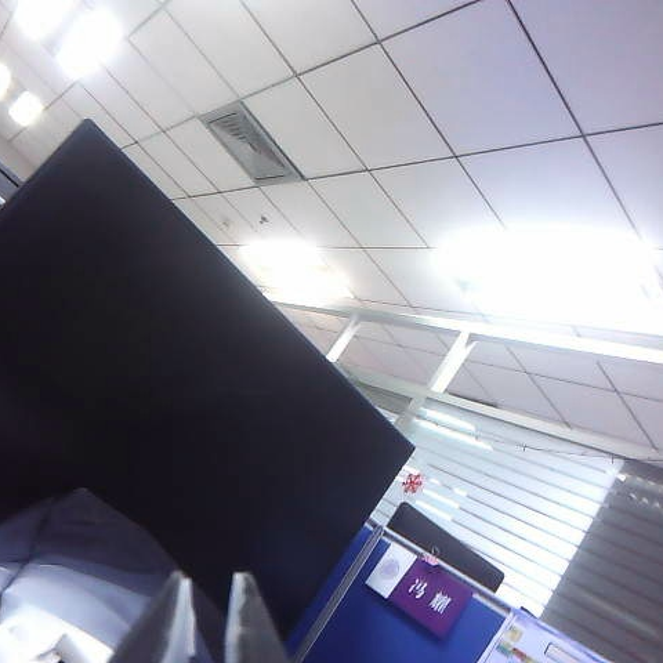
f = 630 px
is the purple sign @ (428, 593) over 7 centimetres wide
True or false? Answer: True.
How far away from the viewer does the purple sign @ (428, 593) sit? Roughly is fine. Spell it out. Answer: One hundred centimetres.
